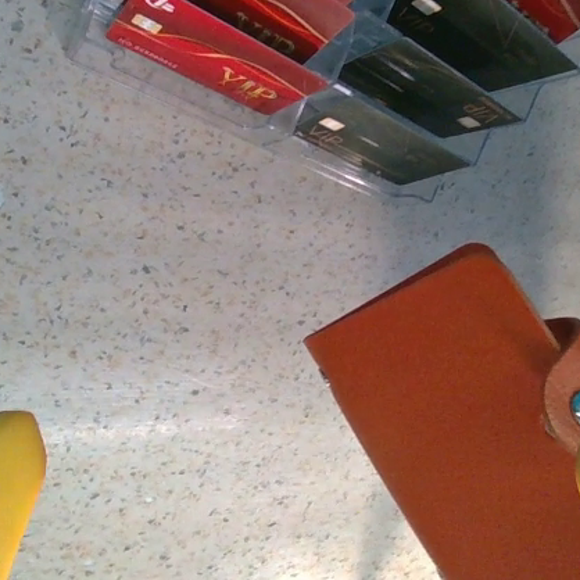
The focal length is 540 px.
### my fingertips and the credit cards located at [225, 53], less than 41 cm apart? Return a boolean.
true

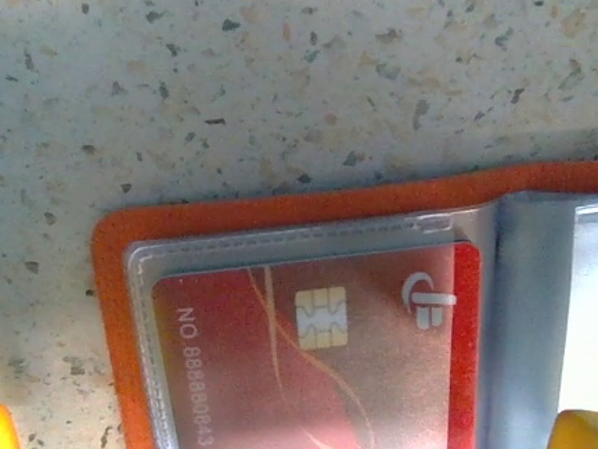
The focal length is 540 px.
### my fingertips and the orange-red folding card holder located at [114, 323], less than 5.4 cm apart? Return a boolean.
true

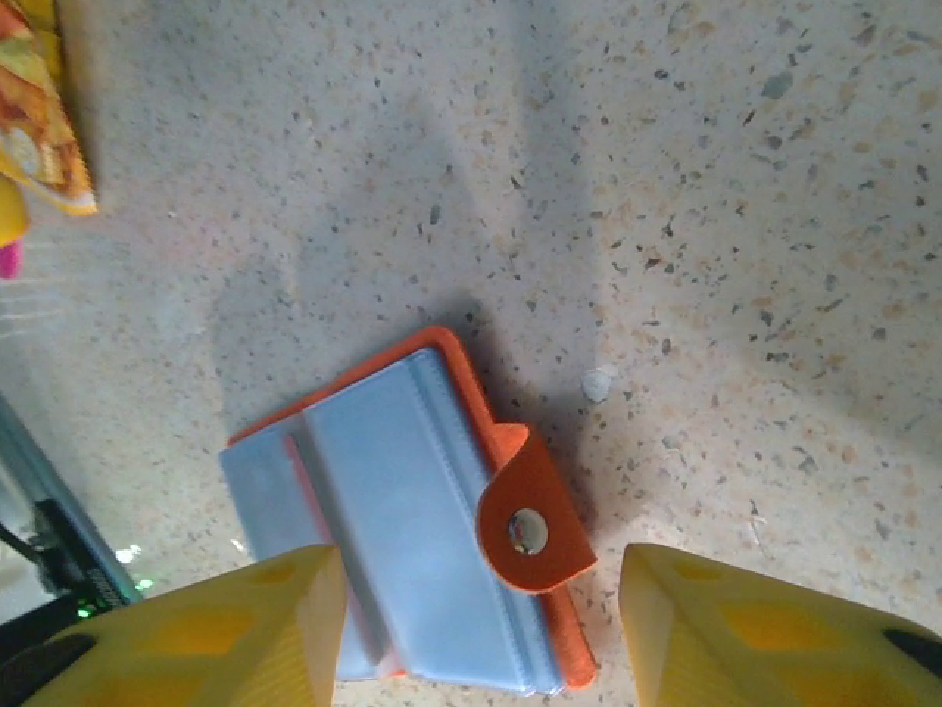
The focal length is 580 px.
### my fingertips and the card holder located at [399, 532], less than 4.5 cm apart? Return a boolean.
false

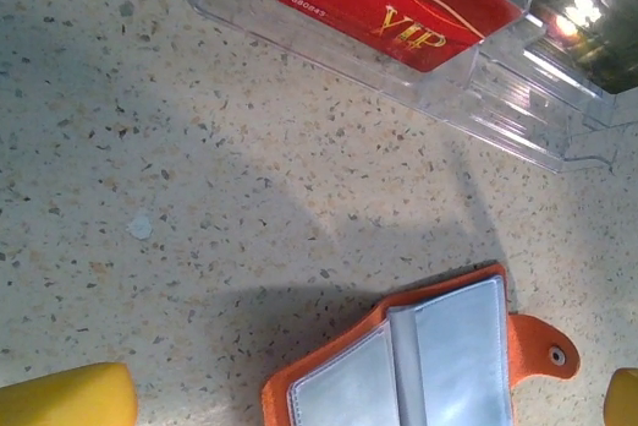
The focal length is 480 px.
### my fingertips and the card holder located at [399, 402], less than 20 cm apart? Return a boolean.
true

